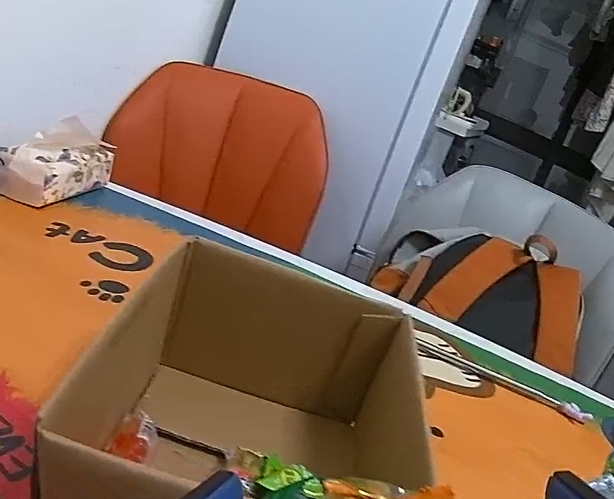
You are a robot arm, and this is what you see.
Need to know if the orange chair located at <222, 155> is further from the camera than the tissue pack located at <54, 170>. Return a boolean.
True

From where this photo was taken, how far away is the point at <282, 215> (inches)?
About 44.3 inches

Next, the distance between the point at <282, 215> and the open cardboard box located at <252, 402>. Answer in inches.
About 30.8 inches

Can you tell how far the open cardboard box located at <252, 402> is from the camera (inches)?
About 14.3 inches

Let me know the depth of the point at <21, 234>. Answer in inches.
About 20.1 inches

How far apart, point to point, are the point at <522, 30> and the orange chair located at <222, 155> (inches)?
About 103.2 inches

